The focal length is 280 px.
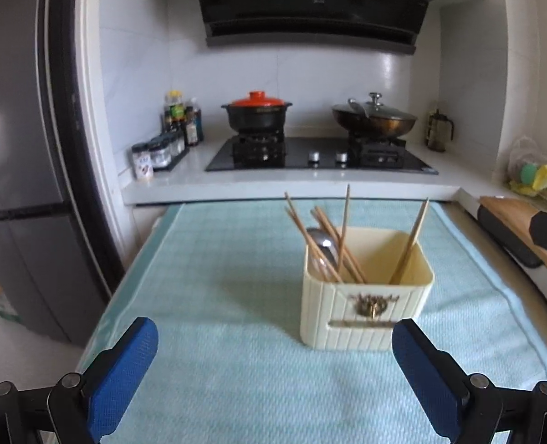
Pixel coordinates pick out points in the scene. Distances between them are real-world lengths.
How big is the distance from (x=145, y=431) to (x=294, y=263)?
38.7 cm

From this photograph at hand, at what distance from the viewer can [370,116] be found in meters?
0.81

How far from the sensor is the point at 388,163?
0.88 metres

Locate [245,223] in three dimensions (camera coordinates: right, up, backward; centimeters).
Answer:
(-6.7, -0.4, -66.3)

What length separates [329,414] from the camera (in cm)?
27.1

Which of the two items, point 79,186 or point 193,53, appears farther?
point 193,53

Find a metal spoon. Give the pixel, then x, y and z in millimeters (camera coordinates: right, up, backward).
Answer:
(323, 246), at (68, -33, -380)

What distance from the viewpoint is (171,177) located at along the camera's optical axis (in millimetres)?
804

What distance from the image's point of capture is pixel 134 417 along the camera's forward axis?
0.840ft

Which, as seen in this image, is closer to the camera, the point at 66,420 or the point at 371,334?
the point at 66,420

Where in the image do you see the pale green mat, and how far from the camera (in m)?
(229, 394), 0.300 m

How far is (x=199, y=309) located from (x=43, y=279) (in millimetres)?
951

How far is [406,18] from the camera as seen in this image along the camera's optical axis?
816mm

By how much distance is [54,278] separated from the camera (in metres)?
0.86

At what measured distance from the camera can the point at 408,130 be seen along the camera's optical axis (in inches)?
34.65

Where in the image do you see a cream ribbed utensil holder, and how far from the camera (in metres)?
(364, 305), 0.304 metres

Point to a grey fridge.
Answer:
(16, 165)

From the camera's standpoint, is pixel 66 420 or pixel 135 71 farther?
pixel 135 71

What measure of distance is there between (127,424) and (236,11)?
1.21 meters

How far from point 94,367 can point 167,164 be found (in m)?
0.88

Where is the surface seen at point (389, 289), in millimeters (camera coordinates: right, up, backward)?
(129, -74, -289)
